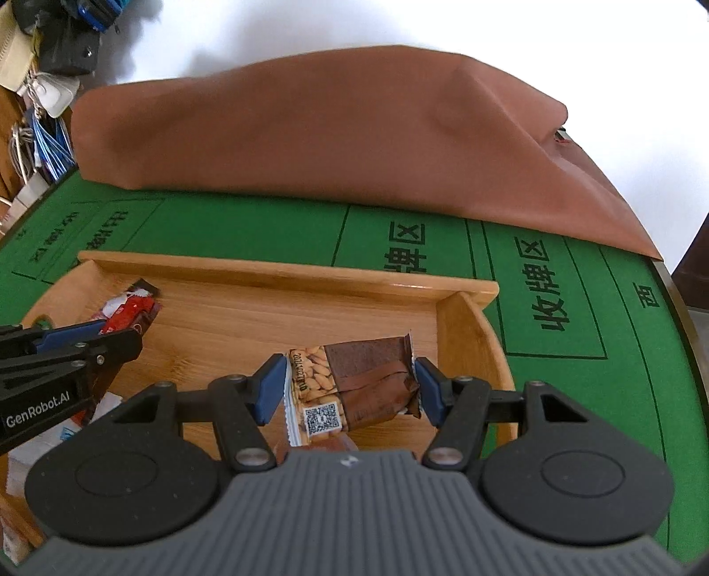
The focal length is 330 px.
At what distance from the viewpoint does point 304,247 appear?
0.947ft

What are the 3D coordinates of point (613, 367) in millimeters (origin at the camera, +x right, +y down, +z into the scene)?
(207, 67, 193)

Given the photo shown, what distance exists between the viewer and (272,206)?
0.33 m

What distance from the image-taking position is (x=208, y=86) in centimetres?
32.3

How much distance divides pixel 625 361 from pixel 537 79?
27.40 inches

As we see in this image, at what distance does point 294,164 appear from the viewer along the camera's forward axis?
1.079 ft

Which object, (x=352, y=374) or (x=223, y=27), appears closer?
(x=352, y=374)

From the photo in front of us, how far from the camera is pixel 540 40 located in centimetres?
50.1

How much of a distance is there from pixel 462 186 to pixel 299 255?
172 millimetres

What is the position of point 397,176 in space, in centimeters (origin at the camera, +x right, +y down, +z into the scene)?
(4.6, -10.5, 31.4)

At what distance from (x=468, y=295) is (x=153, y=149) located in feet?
1.31

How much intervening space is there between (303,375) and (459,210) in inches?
9.57

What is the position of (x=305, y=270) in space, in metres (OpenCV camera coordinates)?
(-0.031, -0.009, 0.230)

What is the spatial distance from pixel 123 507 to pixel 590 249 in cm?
39.2

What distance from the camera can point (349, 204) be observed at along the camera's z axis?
13.05 inches

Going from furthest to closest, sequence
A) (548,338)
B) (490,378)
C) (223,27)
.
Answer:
(223,27), (548,338), (490,378)

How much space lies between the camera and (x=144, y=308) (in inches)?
8.15

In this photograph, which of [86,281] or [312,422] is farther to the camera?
[86,281]

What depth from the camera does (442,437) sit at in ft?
0.21

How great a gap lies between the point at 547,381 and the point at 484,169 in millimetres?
217

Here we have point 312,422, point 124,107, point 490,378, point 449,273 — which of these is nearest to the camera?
point 312,422

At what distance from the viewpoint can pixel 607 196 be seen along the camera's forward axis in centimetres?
29.6

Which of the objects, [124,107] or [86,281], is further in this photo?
[124,107]
